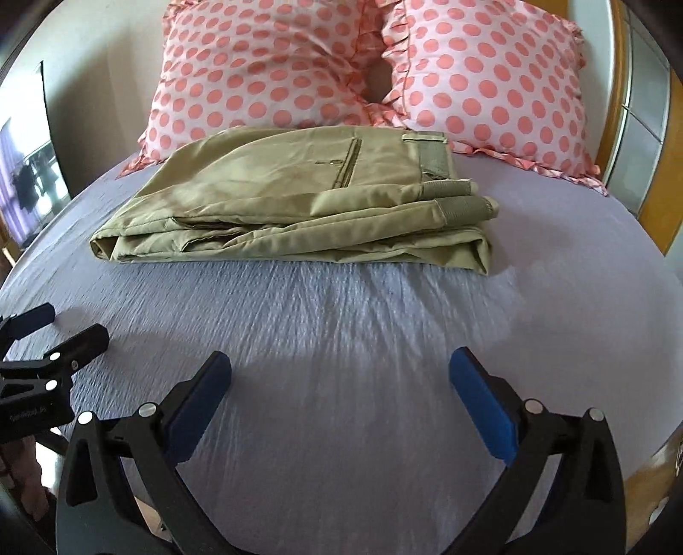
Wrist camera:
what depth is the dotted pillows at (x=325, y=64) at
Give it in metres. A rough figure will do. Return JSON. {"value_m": 0.34}
